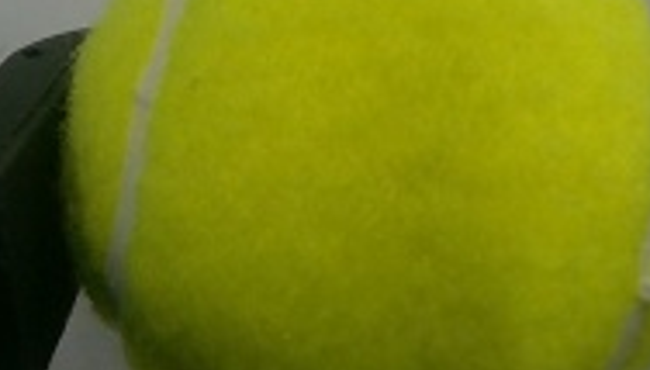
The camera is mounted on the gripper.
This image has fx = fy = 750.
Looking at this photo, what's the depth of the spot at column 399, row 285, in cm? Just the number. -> 6.3
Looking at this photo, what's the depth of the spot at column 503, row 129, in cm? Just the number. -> 6.3
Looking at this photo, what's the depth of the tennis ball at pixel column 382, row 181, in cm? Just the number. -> 6.3
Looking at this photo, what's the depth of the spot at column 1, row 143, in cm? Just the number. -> 7.3
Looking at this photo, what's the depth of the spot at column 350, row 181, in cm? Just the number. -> 6.3
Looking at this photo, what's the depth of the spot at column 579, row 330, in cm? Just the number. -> 6.4
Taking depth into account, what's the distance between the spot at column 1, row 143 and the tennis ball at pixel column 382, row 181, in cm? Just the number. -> 3.8
